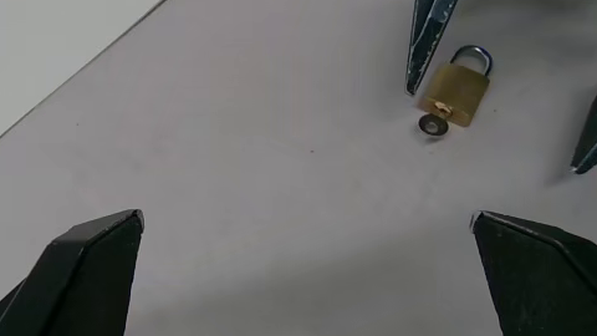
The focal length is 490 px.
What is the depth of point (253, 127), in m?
0.216
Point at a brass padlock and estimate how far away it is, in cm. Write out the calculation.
Position in the image: (457, 88)
Opposite edges: (433, 80), (479, 103)
Apparent span = √((479 - 433)² + (103 - 80)²) = 51 px
Real span ≈ 2.2 cm
Distance = focal length · real span / apparent span = 490 · 2.2 / 51 = 21.1 cm
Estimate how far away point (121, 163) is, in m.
0.215
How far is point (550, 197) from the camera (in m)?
0.189
